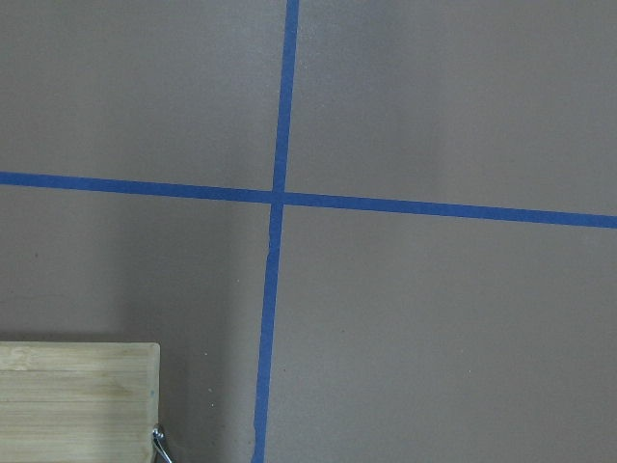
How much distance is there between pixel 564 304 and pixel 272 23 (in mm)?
343

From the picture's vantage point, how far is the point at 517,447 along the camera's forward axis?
36.7 centimetres

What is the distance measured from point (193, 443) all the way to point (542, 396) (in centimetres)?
28.9

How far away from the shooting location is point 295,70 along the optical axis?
375mm

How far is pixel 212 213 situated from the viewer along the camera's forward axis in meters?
0.365

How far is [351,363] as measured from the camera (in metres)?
0.364

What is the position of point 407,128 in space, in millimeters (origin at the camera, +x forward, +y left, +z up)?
(377, -84, 86)

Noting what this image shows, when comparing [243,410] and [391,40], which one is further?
[391,40]

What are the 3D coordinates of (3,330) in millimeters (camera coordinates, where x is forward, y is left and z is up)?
(351, 242, -80)

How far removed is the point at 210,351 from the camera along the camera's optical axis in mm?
359

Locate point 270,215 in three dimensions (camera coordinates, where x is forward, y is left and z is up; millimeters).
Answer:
(367, 32, 12)

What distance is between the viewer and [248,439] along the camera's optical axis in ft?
1.168

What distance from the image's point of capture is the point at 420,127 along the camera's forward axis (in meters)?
0.378

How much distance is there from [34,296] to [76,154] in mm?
118

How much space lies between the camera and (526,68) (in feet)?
1.265

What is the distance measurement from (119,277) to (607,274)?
40.9 centimetres

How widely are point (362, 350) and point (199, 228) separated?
0.168 metres

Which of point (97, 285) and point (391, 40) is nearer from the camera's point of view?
point (97, 285)

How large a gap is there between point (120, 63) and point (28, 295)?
203 millimetres

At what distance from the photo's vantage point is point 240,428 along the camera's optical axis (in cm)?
35.6
